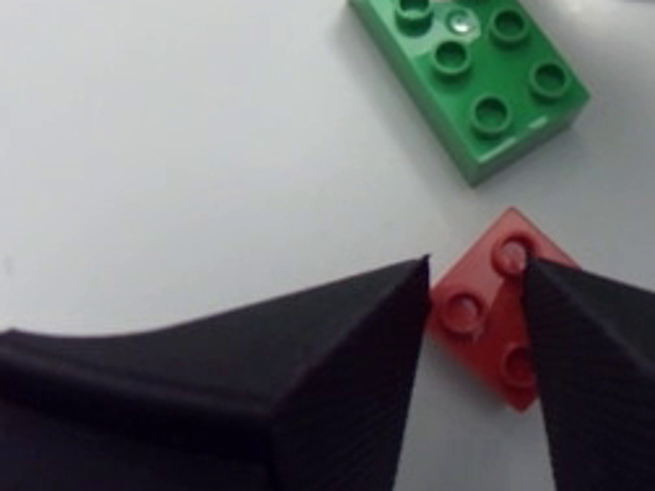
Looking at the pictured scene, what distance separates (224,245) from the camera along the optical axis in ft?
0.48

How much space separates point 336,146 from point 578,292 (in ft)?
0.26

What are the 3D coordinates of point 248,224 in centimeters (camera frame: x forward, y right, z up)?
(14.6, -2.0, 0.5)

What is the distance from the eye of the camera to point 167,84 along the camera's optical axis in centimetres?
15.5

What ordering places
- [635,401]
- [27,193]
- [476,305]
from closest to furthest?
[635,401] < [476,305] < [27,193]

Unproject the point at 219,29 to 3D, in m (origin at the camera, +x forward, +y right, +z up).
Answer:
(0.156, -0.032, 0.058)

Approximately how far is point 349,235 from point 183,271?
0.142 feet

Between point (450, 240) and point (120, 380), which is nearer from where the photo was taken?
point (120, 380)

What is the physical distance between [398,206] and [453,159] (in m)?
0.02

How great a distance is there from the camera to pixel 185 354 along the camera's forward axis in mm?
63

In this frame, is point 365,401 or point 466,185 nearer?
point 365,401

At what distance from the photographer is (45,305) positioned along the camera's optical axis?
0.496 ft

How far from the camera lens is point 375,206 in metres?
0.14

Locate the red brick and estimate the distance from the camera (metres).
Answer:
(505, 310), 0.129 metres

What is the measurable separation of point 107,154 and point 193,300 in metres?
0.05

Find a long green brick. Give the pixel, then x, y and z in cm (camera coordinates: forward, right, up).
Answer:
[466, 42], at (12.5, 3.1, 4.6)

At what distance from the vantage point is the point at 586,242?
133 millimetres

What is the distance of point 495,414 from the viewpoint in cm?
13.1

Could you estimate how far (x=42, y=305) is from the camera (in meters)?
0.15
